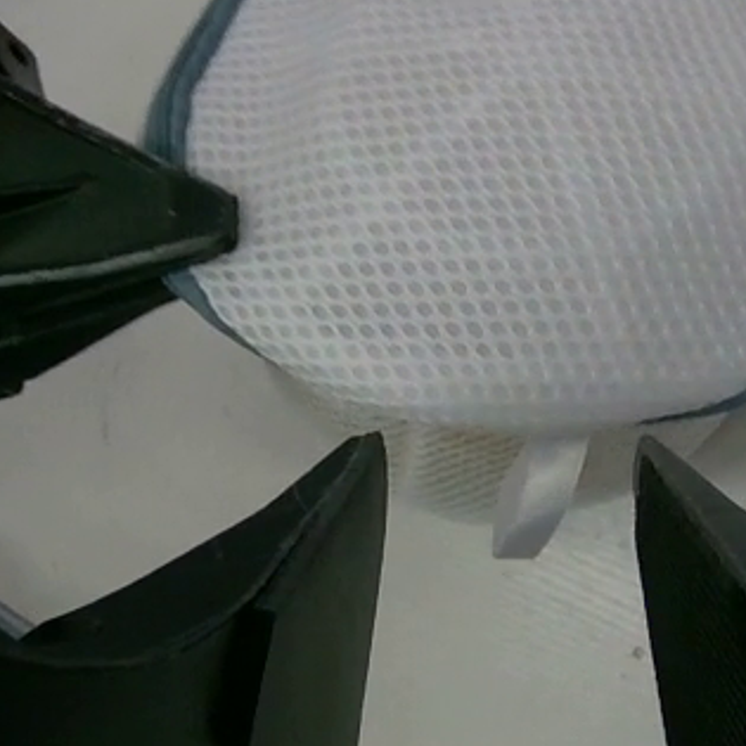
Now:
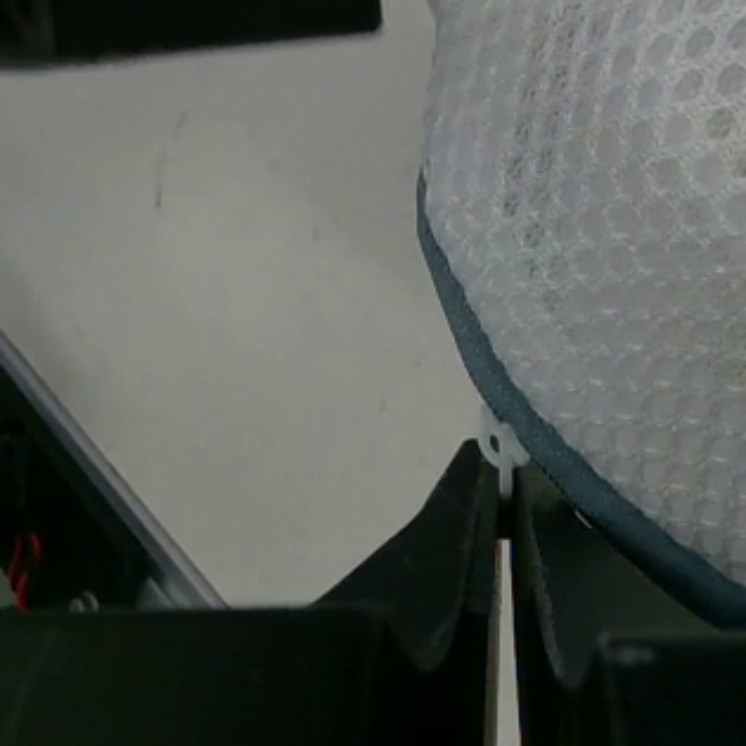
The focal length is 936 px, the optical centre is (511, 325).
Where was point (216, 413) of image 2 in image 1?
hidden
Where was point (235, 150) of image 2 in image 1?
[158, 373]
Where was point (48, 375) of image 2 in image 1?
[31, 611]
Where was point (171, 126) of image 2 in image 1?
[108, 374]
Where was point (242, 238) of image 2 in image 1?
[173, 434]
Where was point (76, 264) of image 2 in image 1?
[45, 508]
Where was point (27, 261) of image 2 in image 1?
[3, 524]
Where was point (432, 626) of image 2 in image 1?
on the gripper
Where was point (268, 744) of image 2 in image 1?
on the gripper
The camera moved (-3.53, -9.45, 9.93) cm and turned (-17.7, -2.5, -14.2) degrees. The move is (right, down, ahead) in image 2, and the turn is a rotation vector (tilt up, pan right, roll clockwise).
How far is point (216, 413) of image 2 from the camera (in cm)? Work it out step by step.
Match in image 1: hidden, so can't triangulate
Depth ≈ 36.8 cm
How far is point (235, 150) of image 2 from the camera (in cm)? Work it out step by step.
Match in image 1: (158, 373)
Lens distortion: small
Corrected for the turn = (158, 373) rotated by (17.7, 2.5, 14.2) degrees = (224, -5)
Parallax in y = -5 - 150 = -155 px
Pixels from centre = -5 - 325 = -330 px
Depth = (focal length · move down - pixels from centre · move ahead) / parallax = (936 · (-9.45) - (-330) · 9.93) / (-155) = (-8845.2 - (-3276.9)) / (-155) = -5568.3 / (-155) = 35.9 cm
